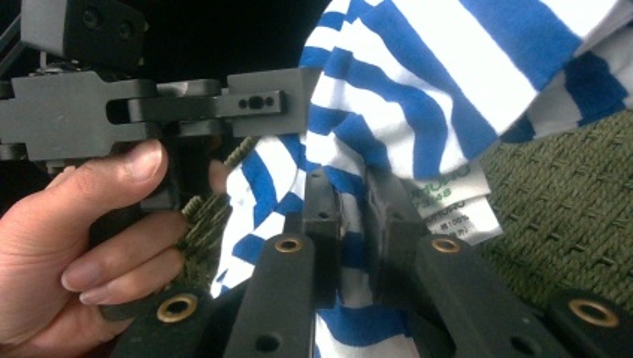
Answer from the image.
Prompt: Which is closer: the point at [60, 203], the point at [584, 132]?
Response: the point at [60, 203]

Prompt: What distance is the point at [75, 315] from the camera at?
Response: approximately 5.9 inches

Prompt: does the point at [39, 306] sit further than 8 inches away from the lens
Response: nope

